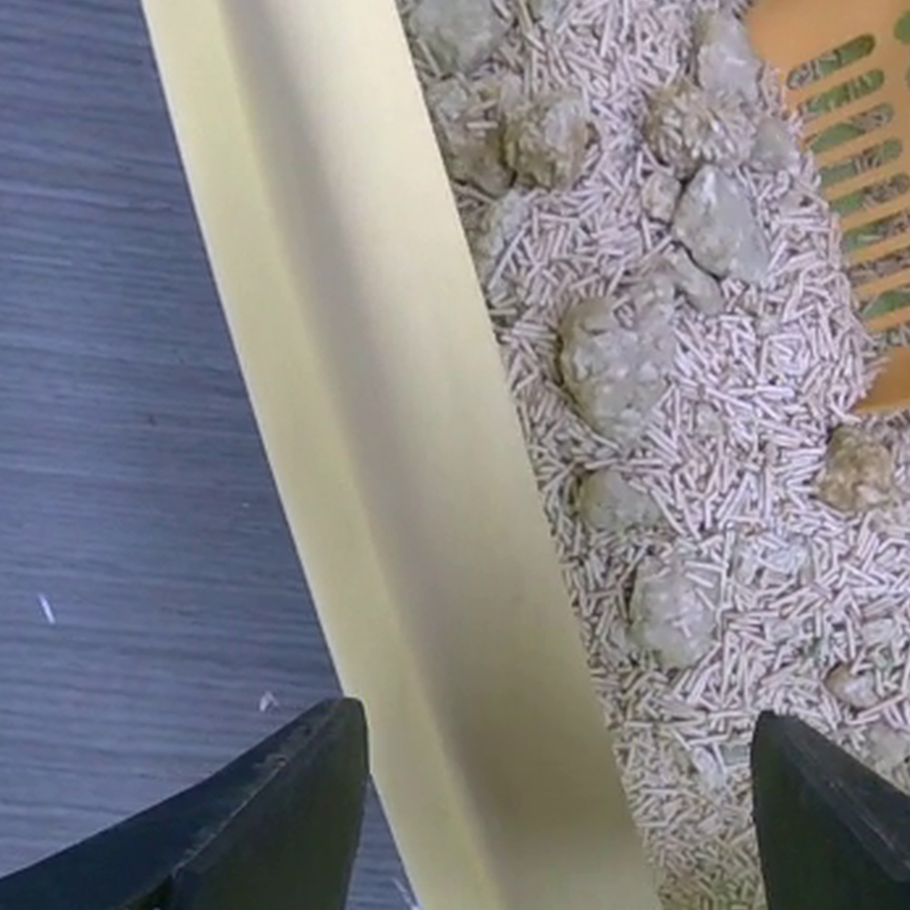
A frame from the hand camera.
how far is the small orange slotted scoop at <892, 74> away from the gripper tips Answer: My estimate: 183 millimetres.
